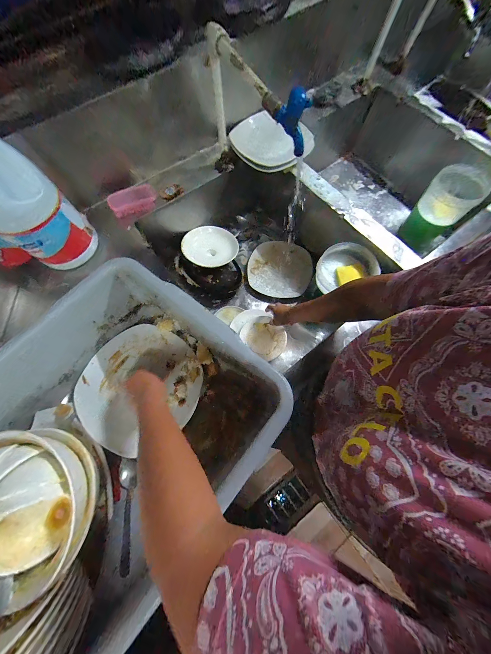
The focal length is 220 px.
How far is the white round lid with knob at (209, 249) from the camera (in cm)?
79.8
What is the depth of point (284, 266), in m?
0.84
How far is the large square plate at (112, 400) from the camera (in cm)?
46.5
